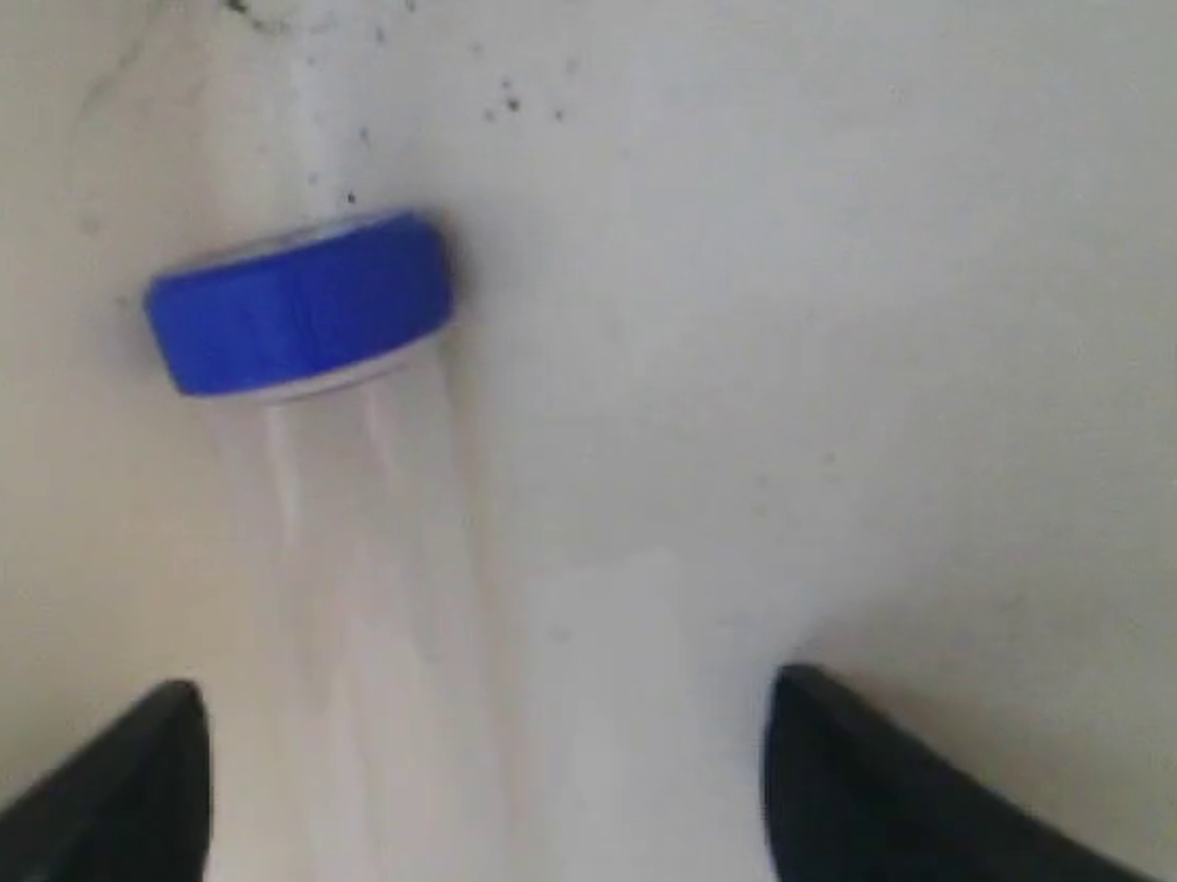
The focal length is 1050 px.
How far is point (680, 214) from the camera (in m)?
0.109
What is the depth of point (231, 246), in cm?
12.5
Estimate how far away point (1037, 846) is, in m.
0.081
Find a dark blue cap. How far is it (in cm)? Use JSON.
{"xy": [304, 304], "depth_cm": 10.1}
